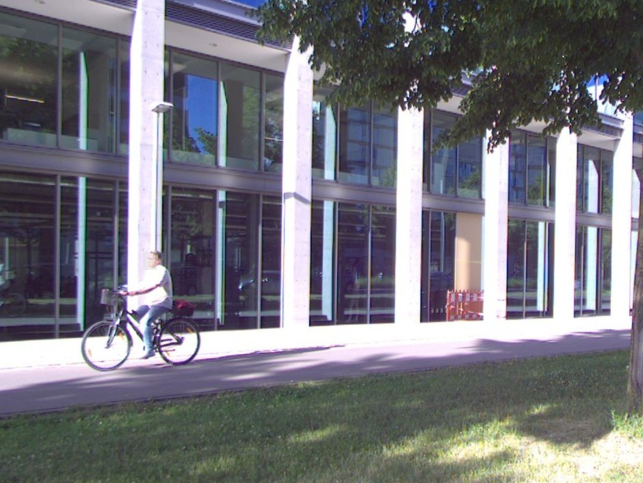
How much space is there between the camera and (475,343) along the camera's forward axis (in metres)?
13.7

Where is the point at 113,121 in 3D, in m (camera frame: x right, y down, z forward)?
(-4.67, -2.61, 16.14)

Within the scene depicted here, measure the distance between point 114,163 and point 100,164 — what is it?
0.32 metres

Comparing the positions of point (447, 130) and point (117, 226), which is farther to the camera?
point (117, 226)

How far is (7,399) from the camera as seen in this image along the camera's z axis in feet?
25.8

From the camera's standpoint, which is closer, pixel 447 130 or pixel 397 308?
pixel 447 130

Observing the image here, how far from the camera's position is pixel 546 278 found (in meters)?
27.9

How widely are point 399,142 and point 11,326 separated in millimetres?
10726

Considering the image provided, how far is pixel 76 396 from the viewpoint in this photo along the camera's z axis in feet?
26.4

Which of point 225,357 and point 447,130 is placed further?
point 225,357

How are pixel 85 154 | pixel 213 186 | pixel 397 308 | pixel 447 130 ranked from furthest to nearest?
pixel 397 308, pixel 213 186, pixel 85 154, pixel 447 130

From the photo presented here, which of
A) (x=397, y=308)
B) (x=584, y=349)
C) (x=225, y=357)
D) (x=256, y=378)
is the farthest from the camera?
(x=397, y=308)

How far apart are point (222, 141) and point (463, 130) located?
12.5 meters

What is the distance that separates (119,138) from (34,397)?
30.1ft

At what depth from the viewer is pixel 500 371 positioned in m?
9.93

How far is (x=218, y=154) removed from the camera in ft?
64.6

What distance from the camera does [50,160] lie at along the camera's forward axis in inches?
598

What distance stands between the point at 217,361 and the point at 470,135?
17.4 feet

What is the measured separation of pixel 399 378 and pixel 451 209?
44.6 ft

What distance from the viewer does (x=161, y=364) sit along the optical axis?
34.5 feet

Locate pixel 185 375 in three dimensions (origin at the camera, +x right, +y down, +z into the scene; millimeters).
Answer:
(-1866, 1792, 9604)

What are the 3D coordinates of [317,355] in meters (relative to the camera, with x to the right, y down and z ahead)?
(-0.06, 1.89, 11.63)

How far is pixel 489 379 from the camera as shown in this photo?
29.7 ft
